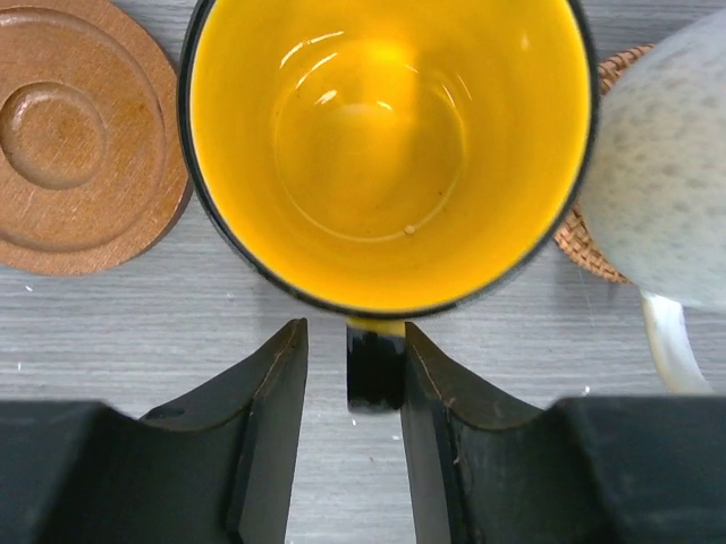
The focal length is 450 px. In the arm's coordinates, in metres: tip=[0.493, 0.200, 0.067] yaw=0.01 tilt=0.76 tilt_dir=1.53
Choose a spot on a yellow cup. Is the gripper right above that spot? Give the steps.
Yellow cup: pixel (387, 152)
Going straight down, the gripper lands at: (350, 330)
Error right in the picture ~ 0.016 m
Error up in the picture ~ 0.063 m
Picture right, in the arm's axes = (cos(yaw), sin(yaw)) = (cos(0.01), sin(0.01)) = (1.000, 0.010)
Picture up, in the arm's axes = (-sin(yaw), cos(yaw)) = (-0.010, 1.000)
Move = error right * picture right + error up * picture up = 0.016 * (1.000, 0.010) + 0.063 * (-0.010, 1.000) = (0.015, 0.063) m
New position = tip + move = (0.493, 0.200) + (0.015, 0.063) = (0.508, 0.263) m
Length of the move = sqrt(0.015**2 + 0.063**2) = 0.065 m
Lined up (within 0.02 m)? 0.065 >= 0.02, so no
